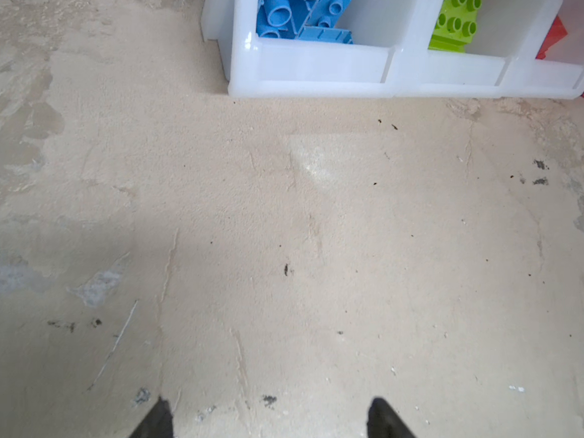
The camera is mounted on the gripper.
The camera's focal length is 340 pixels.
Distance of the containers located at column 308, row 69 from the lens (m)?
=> 0.194m
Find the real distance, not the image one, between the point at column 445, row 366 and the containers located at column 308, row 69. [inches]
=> 7.8in
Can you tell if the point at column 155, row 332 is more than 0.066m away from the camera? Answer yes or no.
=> yes
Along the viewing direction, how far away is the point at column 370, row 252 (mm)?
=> 229mm
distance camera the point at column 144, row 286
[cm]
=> 16.4cm
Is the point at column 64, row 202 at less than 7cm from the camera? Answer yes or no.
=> no
